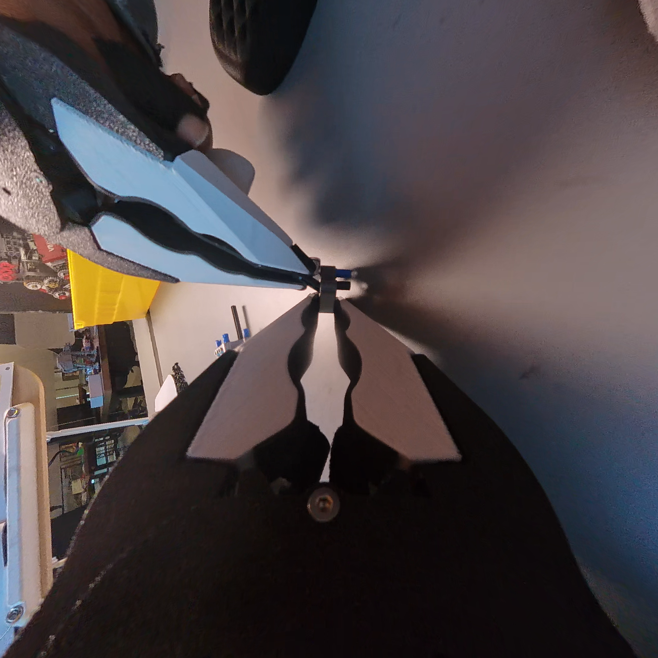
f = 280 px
pixel x=322, y=623 vs pixel x=99, y=149 nearer: pixel x=322, y=623
pixel x=535, y=128 vs pixel x=326, y=212 farther: pixel x=326, y=212
depth to pixel x=488, y=134: 98 mm
camera-to-pixel x=12, y=160 distance: 106 mm
measured depth of pixel x=261, y=220: 115 mm
